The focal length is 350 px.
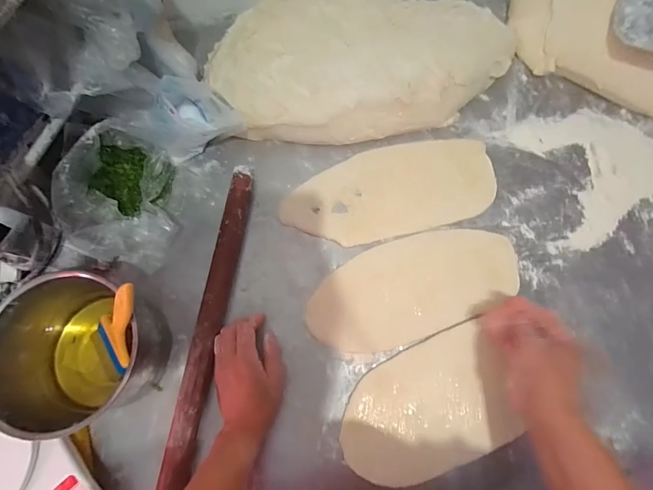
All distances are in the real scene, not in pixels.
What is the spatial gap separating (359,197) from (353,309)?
0.516 feet

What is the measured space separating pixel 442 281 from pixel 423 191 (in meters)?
0.128

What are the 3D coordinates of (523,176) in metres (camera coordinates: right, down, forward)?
(0.292, -0.102, 0.524)

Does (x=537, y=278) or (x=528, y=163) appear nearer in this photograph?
(x=537, y=278)

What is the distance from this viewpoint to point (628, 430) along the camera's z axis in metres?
0.430

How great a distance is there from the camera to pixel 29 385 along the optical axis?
0.380 m

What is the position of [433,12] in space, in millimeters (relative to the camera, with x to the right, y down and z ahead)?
(163, -355, 538)

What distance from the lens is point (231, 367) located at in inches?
15.65

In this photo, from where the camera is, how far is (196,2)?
682mm

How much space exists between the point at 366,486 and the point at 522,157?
49.5 centimetres

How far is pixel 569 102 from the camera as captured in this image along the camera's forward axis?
55.8cm

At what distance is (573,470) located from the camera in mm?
307

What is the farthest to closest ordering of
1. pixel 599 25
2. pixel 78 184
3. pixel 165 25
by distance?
pixel 599 25 > pixel 165 25 > pixel 78 184

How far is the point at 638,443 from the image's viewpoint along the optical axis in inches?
16.71

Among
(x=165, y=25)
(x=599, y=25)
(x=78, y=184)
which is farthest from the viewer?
(x=599, y=25)

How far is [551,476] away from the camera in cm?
31.7

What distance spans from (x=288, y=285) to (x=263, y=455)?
204 millimetres

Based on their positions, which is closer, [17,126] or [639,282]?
[17,126]

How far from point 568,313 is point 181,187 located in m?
0.563

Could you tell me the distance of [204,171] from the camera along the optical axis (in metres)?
0.526

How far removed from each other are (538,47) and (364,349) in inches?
20.99

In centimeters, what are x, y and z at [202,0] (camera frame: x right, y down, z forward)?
(-23.9, -47.2, 68.1)

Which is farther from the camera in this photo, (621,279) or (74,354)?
(621,279)
